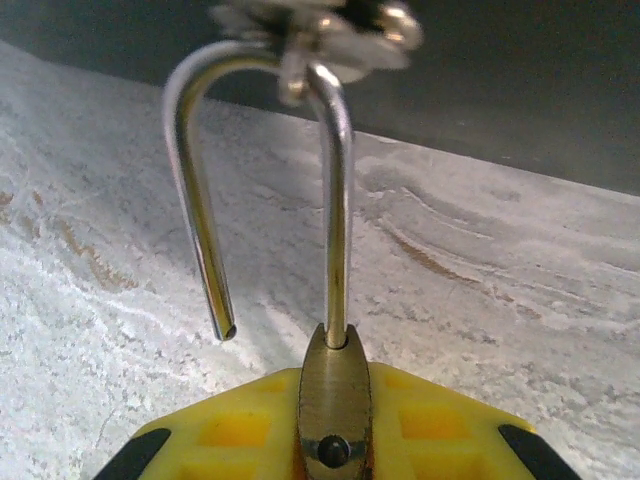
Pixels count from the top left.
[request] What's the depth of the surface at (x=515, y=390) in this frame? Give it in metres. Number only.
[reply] 0.091
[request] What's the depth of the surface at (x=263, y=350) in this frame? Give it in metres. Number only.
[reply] 0.106
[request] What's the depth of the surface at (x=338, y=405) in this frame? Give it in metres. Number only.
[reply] 0.069
